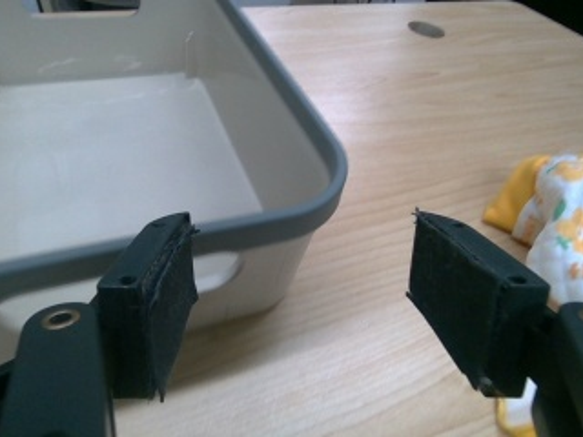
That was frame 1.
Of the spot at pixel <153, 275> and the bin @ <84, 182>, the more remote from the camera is the bin @ <84, 182>.
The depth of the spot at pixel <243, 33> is 10 in.
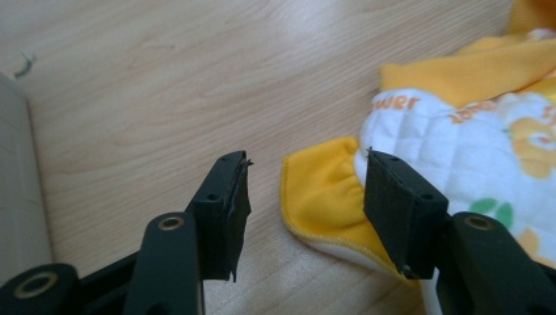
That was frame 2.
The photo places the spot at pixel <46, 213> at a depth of 5 in.
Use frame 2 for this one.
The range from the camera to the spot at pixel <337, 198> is 4 in.
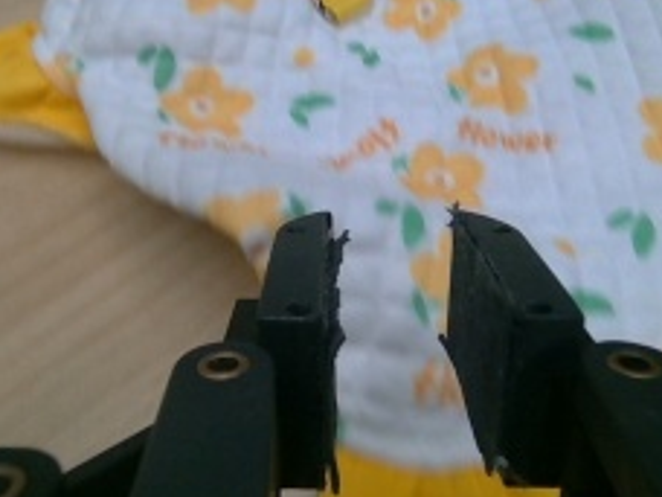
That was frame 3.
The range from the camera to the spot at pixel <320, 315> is 3 in.
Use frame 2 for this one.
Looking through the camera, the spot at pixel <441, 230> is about 3 in away.
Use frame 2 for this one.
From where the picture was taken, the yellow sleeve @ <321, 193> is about 4 in away.
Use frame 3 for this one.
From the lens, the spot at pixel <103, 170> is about 8 in away.
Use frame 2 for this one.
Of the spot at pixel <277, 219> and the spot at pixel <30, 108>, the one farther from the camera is the spot at pixel <30, 108>.
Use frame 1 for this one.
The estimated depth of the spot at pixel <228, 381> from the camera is 7 in.
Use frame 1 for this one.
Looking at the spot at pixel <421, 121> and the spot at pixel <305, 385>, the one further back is the spot at pixel <421, 121>.
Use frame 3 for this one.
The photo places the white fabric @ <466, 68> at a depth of 8 in.
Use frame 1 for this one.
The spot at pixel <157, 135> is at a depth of 12 in.
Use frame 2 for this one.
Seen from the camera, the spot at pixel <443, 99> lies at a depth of 5 in.
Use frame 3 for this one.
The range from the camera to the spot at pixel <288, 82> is 8 in.
